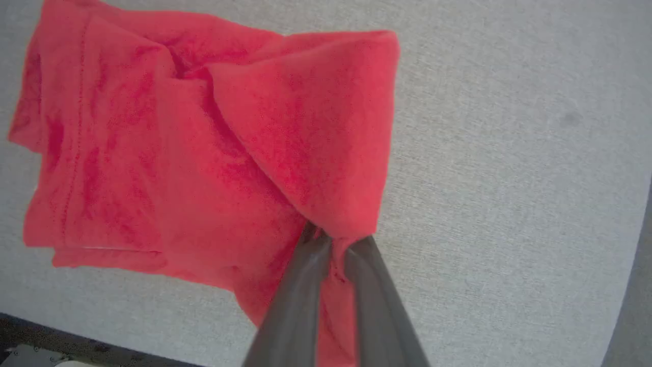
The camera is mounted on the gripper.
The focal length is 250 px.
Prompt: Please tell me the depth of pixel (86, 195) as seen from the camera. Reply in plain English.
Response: Depth: 153mm.

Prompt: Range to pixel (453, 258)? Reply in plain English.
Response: Looks like 193mm.

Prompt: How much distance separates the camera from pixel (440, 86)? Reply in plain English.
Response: Somewhere near 188mm.

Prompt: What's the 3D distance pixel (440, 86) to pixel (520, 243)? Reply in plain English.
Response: My estimate is 142mm.

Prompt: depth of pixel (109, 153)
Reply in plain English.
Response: 152mm, roughly.

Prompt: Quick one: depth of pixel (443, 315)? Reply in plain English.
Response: Around 196mm.

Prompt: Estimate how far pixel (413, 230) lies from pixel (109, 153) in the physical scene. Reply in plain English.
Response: Estimated: 210mm.

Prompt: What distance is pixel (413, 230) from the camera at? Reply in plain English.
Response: Approximately 187mm.

